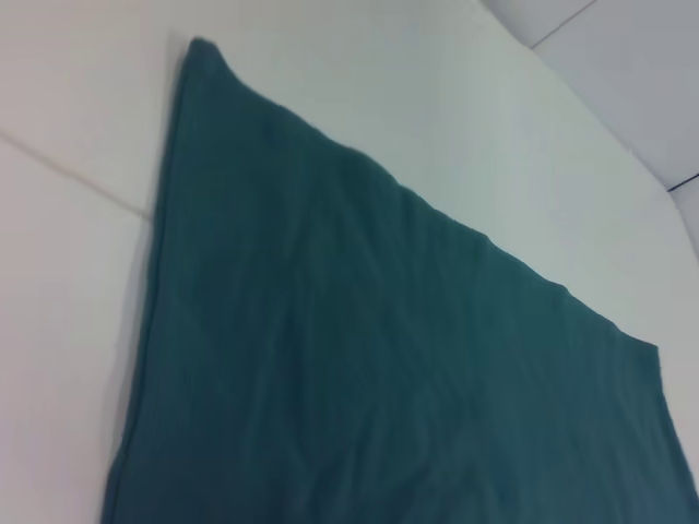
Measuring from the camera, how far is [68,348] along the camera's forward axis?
245 mm

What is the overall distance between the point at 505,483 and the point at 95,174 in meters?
0.280

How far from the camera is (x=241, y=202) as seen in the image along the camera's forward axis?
340 millimetres

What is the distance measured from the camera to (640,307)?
707mm

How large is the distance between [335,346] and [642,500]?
306 mm

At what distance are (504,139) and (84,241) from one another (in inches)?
18.71

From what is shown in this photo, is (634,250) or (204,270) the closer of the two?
(204,270)

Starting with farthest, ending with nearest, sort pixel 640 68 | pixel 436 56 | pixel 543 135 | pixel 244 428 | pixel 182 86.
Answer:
pixel 640 68, pixel 543 135, pixel 436 56, pixel 182 86, pixel 244 428

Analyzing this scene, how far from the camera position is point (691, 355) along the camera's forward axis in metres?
0.755

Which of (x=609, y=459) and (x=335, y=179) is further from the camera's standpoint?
(x=609, y=459)

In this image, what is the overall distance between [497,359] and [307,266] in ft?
0.548

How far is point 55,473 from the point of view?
0.222m

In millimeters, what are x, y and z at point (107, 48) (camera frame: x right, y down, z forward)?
(-114, -107, 327)

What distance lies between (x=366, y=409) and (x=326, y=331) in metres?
0.045

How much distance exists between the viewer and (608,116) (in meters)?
0.937

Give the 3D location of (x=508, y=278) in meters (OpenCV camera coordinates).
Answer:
(0.128, 0.009, 0.513)

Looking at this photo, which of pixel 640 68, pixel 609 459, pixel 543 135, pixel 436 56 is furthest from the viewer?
pixel 640 68

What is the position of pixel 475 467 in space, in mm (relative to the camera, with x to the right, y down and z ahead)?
(75, 114, 378)

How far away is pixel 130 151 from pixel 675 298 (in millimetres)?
714

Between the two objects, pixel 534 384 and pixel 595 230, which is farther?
pixel 595 230

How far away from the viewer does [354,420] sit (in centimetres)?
32.7

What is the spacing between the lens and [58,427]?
23.0cm

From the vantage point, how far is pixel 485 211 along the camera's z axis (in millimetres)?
546
